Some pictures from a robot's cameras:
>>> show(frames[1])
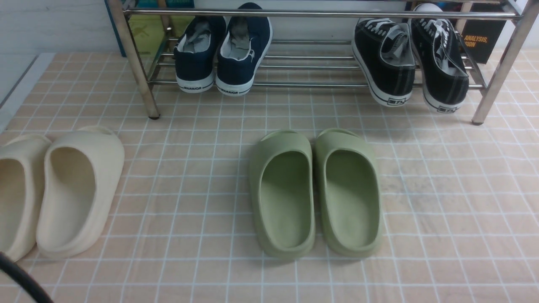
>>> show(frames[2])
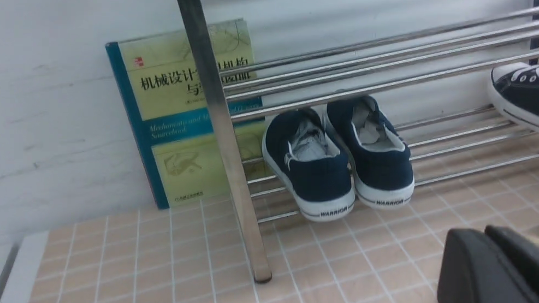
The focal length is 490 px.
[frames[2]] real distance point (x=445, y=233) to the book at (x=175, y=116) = 42 centimetres
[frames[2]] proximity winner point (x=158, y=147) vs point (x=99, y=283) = Point (x=99, y=283)
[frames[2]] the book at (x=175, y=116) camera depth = 75 centimetres
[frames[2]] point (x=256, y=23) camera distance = 73 centimetres
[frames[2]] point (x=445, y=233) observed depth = 63 centimetres
